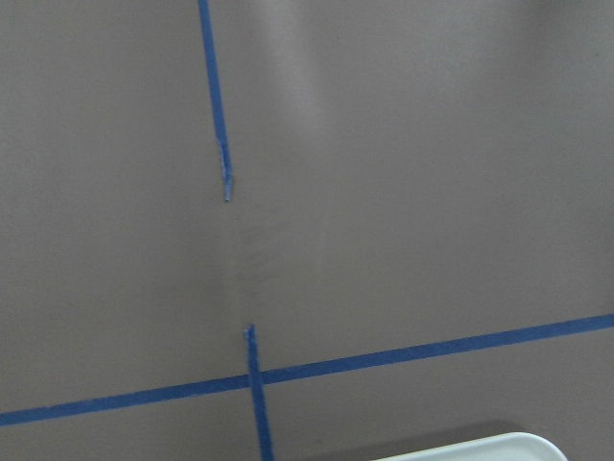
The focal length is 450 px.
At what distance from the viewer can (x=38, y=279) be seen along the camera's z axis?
374 mm

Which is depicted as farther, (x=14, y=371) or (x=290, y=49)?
(x=290, y=49)

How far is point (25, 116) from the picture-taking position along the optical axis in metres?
0.412

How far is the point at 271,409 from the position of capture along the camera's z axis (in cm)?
33.8

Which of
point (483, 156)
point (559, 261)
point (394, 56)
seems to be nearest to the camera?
point (559, 261)

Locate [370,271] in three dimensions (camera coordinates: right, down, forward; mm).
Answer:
(51, 31, 358)

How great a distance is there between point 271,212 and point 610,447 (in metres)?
0.307

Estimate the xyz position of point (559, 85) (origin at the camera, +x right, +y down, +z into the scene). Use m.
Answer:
(0.219, -0.128, 0.387)

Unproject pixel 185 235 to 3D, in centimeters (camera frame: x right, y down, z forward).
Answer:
(-10.2, 0.2, 37.5)

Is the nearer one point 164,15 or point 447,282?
point 447,282

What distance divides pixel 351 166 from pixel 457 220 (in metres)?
0.098

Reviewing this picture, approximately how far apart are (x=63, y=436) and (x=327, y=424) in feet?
0.668

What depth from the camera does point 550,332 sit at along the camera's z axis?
33.9 centimetres

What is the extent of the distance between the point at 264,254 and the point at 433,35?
251mm

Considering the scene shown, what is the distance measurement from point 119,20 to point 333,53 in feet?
0.691

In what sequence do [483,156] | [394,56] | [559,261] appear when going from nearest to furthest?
[559,261] < [483,156] < [394,56]

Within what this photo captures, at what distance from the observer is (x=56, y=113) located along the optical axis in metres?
0.410

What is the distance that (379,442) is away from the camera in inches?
12.91

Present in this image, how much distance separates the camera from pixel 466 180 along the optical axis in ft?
1.219

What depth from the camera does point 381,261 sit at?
36.0 centimetres

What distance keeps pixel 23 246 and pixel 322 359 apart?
0.892 feet

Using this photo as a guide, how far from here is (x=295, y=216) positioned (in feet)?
1.223

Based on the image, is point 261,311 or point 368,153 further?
point 368,153
